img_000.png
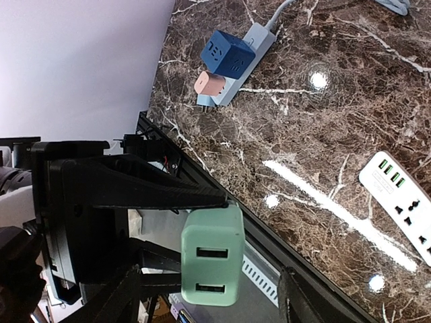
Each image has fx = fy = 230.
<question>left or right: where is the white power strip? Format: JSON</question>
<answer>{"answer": "right"}</answer>
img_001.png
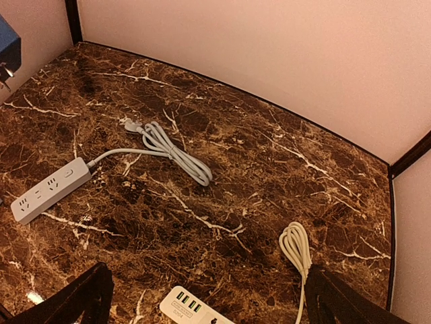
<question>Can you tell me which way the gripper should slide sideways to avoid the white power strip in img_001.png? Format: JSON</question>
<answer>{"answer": "right"}</answer>
